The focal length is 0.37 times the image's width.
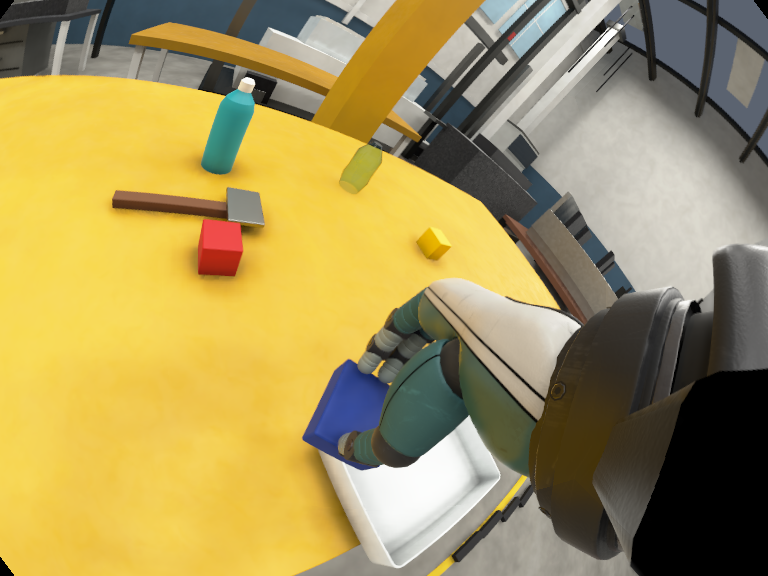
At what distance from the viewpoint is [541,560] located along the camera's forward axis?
102.4 cm

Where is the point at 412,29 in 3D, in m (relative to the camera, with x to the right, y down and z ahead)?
(0.146, -1.321, 1.010)

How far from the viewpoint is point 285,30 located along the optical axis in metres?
3.080

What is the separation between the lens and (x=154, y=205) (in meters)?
0.296

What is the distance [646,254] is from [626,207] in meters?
1.216

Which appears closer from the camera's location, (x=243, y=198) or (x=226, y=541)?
(x=226, y=541)

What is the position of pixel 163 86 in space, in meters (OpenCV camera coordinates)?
(-0.648, -0.592, 0.495)

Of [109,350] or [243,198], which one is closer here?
[109,350]

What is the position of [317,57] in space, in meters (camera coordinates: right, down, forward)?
(-0.726, -2.515, 2.302)

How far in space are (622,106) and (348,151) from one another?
27.683ft

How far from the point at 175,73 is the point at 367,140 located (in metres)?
3.130

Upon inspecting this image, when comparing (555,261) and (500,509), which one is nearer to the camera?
(500,509)

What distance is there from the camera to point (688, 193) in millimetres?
3472

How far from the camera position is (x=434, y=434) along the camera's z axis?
88mm

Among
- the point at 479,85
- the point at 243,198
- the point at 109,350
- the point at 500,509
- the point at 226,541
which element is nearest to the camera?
the point at 226,541

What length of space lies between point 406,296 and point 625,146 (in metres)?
8.036

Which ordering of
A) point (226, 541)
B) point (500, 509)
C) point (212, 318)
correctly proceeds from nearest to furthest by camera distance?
1. point (226, 541)
2. point (212, 318)
3. point (500, 509)

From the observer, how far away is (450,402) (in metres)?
0.083

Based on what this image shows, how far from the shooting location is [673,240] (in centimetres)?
391.0

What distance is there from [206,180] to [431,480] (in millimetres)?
589

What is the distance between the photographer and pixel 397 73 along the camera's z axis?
122.6 cm

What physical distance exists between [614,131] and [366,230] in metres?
8.201

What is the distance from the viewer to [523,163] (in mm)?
5804
